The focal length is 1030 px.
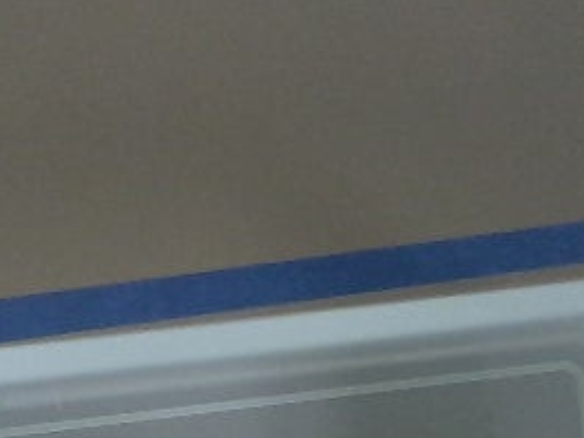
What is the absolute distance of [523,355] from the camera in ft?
0.815

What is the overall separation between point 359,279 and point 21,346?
0.264 feet

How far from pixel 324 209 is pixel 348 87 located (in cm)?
3.0

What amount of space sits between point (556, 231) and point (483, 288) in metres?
0.023

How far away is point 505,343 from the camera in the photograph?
0.813 ft

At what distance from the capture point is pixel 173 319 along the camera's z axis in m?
0.237

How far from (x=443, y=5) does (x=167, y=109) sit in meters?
0.072

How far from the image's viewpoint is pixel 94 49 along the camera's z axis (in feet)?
0.796

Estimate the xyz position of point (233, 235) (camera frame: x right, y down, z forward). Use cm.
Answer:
(-1.4, 0.4, 24.2)

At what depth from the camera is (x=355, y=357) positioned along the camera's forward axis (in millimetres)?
241

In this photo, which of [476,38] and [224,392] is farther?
[476,38]

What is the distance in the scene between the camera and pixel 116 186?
0.784 ft

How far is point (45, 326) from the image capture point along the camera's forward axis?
0.760 ft

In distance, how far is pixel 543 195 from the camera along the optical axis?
0.256m

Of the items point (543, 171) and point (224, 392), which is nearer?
point (224, 392)

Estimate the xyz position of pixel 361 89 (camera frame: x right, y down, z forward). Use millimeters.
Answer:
(16, -31, 252)

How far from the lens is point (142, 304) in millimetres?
236

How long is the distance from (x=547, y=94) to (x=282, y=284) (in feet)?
0.261

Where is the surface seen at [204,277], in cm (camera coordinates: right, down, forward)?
(-2.0, 1.4, 23.9)

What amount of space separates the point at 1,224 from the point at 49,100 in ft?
0.102
